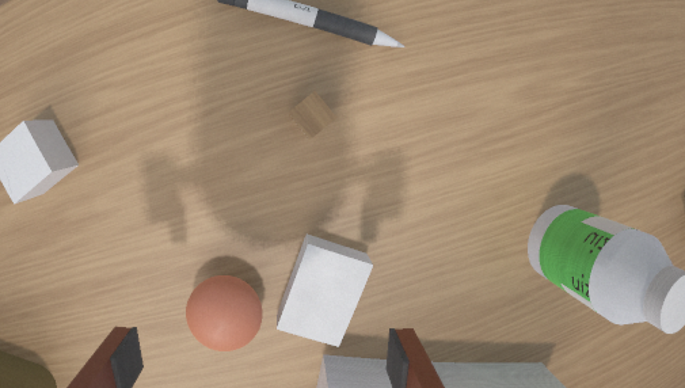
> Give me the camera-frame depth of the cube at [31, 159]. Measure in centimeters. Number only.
18.9
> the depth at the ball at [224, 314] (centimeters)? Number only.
20.8
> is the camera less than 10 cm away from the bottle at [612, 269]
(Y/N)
N
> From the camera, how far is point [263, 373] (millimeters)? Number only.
261
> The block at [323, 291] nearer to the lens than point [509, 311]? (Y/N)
Y
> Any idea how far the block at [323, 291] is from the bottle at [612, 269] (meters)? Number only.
0.153
